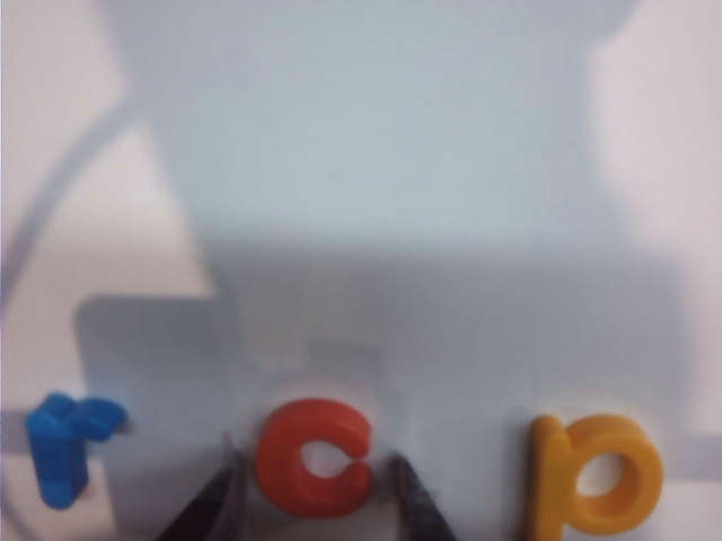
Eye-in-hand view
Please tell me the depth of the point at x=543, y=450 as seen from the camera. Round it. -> 9 centimeters
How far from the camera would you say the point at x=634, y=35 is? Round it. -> 7 centimeters
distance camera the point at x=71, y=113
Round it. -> 8 centimeters
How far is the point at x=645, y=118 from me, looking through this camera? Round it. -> 8 centimeters
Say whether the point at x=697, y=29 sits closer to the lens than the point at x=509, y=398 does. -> yes
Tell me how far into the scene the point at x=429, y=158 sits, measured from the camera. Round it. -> 8 centimeters
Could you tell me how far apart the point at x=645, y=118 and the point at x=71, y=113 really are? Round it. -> 9 centimeters
